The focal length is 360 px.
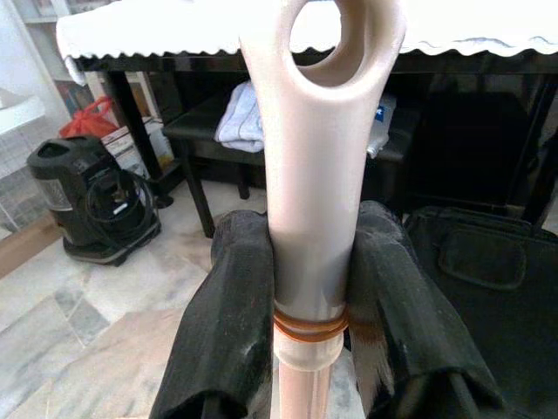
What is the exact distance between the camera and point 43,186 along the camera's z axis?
45.57 inches

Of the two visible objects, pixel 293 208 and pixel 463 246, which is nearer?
pixel 293 208

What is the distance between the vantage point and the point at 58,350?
40.78 inches

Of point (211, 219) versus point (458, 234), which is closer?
point (458, 234)

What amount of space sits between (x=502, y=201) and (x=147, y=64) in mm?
1126

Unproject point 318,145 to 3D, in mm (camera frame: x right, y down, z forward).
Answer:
(7, -11, 66)

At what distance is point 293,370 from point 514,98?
41.20 inches

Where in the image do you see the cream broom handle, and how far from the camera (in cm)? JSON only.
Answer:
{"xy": [317, 175], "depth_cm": 7.0}

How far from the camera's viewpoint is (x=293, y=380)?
114 mm

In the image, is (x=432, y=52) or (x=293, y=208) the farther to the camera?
(x=432, y=52)

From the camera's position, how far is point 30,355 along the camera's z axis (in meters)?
1.036

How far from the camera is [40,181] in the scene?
3.768ft

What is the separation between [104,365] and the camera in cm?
98.3

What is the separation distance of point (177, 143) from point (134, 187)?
0.289 metres

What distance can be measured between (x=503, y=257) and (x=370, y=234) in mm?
917

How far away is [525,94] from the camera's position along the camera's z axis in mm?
894

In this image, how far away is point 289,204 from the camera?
0.076m

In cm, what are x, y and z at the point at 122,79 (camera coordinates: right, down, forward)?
(-55.7, -44.5, 125.3)
